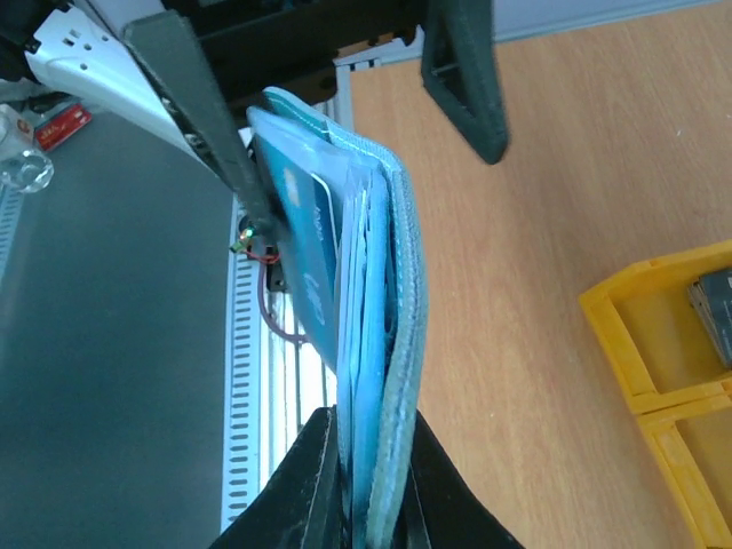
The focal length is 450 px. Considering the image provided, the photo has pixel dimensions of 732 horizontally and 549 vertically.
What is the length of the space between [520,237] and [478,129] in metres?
0.378

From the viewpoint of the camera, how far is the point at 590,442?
42.0 centimetres

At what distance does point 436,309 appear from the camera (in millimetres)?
498

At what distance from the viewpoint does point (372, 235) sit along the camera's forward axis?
3.31 inches

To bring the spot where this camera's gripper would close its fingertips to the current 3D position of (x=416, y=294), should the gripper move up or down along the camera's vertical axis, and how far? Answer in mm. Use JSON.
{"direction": "up", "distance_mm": 30}

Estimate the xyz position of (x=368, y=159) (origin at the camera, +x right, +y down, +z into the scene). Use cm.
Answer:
(0.1, -2.4, 9.9)

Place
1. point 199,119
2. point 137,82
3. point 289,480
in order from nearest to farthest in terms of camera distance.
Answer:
point 289,480
point 199,119
point 137,82

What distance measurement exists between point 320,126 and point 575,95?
22.55 inches

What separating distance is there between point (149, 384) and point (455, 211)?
1.359 ft

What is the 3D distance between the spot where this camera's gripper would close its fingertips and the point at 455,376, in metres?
0.390

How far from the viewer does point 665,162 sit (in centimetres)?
51.9

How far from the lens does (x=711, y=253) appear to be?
0.395 m

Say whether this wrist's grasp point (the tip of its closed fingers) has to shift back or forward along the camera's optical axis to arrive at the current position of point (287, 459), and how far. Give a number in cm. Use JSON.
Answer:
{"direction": "back", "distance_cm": 2.7}

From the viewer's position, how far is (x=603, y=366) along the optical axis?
44.4 centimetres

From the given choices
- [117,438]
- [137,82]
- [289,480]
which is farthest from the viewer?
[117,438]

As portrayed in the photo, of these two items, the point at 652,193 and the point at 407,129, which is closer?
the point at 652,193

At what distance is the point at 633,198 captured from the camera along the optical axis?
509 mm

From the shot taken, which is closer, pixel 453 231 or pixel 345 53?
pixel 345 53

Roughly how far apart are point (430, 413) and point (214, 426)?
0.764 ft

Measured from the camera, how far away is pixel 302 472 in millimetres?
64

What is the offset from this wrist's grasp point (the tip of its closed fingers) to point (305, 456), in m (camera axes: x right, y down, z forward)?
(-0.009, -0.005, -0.026)

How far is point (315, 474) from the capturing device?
0.064 m

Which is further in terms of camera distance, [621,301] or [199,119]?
[621,301]

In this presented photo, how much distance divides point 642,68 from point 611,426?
0.457 metres

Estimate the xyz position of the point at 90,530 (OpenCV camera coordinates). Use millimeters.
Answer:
(-284, 271, 465)

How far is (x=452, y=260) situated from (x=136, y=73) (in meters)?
0.366

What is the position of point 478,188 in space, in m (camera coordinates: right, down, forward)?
(0.141, -0.101, 0.548)
